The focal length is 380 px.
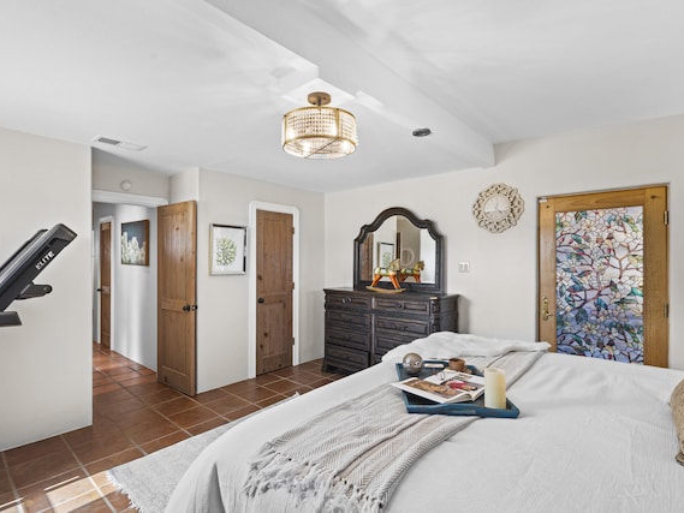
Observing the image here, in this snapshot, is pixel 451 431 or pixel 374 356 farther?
pixel 374 356

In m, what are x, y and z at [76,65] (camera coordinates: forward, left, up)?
(1.86, 1.33, 0.96)

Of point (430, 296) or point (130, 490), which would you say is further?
point (430, 296)

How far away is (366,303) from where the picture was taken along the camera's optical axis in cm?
421

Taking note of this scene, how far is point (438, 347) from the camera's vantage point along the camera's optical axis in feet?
7.86

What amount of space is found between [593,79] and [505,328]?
2.19 m

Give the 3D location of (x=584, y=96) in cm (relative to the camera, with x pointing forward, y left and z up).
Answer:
(250, -159, 105)

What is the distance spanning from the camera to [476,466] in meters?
1.07

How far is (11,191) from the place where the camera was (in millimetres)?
2685

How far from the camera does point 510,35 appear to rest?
180 centimetres

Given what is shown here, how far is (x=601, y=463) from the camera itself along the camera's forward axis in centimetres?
110

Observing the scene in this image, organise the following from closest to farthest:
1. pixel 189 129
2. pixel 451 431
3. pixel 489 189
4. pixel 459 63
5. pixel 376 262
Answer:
pixel 451 431 < pixel 459 63 < pixel 189 129 < pixel 489 189 < pixel 376 262

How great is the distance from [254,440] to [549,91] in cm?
261

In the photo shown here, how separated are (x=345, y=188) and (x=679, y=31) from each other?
3505mm

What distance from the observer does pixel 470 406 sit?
4.76ft

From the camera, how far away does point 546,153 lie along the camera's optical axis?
11.0 feet

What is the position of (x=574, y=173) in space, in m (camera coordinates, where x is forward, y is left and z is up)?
(3.22, -1.95, 0.70)

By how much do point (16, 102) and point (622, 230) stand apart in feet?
14.2

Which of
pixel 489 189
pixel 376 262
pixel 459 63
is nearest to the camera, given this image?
pixel 459 63

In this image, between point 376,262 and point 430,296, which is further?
point 376,262

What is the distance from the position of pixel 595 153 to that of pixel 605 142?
0.10m

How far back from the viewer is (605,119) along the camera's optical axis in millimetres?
2924

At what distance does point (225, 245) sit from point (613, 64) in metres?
3.51
